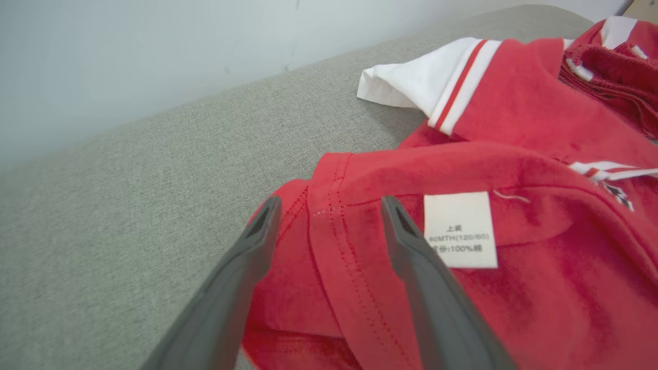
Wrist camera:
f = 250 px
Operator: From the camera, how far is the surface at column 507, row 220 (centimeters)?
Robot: 9.5 cm.
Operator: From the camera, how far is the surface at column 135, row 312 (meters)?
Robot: 0.118 m.
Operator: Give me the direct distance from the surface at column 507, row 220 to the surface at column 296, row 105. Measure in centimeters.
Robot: 16.8 cm.
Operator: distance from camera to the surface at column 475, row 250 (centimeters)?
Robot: 8.9 cm.
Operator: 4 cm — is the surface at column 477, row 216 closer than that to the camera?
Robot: No.
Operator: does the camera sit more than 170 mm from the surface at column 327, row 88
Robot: Yes.
